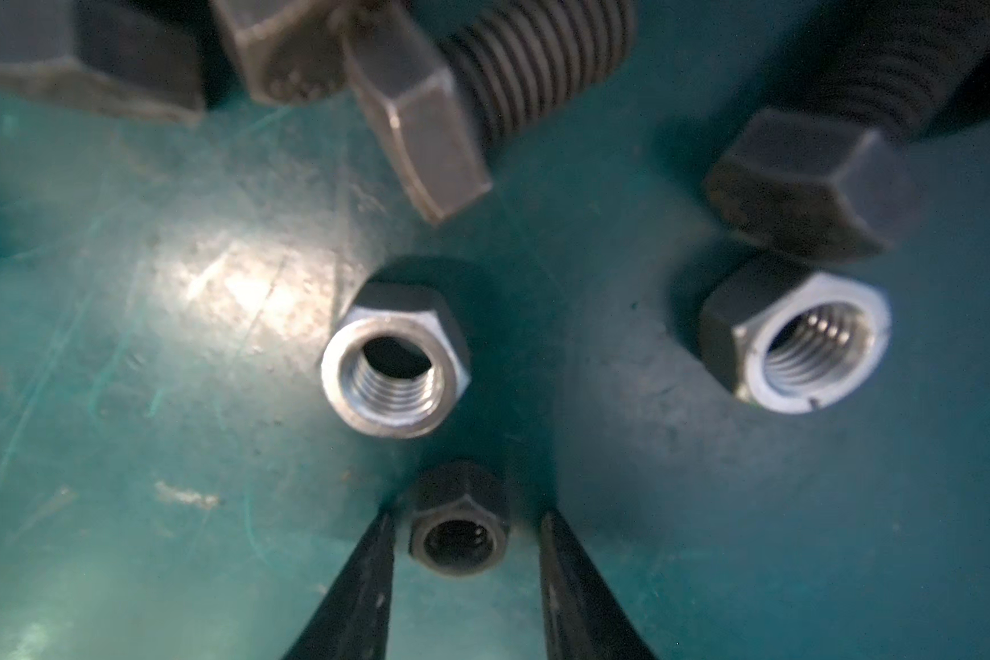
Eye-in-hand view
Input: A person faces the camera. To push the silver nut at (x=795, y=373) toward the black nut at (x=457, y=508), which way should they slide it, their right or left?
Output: Right
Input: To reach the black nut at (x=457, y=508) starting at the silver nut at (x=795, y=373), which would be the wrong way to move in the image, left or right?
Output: Right
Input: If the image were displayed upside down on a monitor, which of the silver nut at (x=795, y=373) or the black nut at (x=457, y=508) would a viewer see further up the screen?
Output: The black nut
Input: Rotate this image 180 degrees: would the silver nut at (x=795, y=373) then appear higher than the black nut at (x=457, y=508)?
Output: No
